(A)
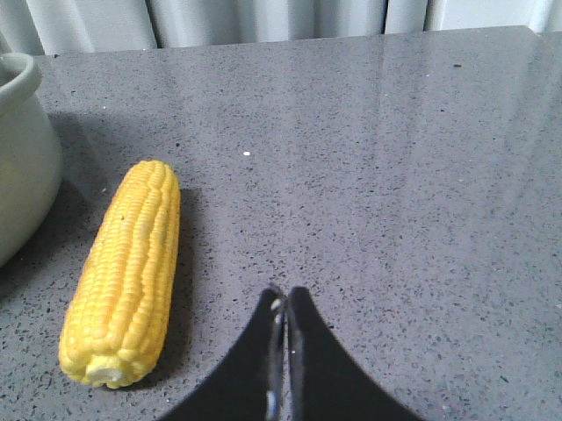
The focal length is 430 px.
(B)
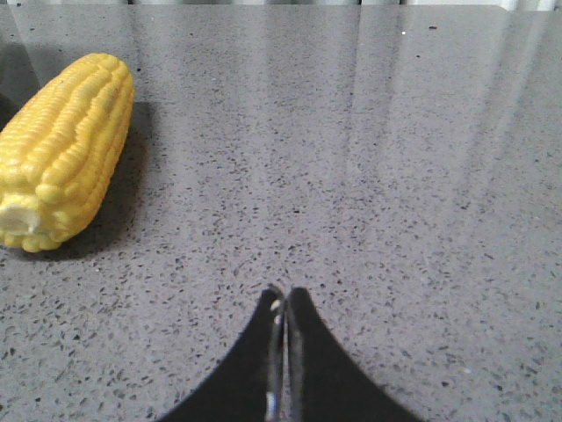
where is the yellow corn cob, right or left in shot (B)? left
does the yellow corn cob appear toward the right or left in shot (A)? left
